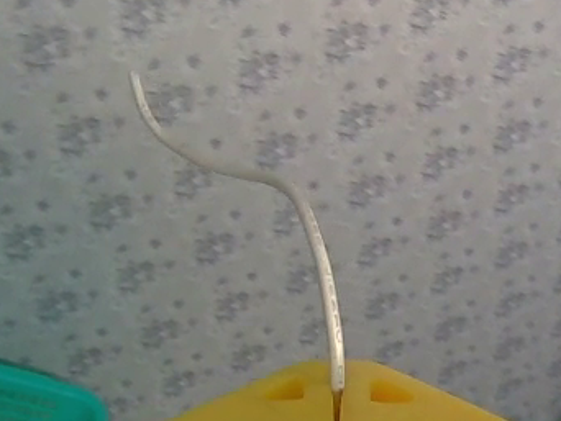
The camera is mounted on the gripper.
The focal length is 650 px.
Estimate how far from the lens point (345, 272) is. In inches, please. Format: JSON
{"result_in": 29.7}
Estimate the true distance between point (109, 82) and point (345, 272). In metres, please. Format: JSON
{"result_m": 0.345}
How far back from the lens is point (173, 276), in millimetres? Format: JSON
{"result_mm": 709}
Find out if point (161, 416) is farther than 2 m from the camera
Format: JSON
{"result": false}
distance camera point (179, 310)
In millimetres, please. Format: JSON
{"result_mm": 737}
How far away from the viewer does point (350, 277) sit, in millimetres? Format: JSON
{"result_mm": 761}
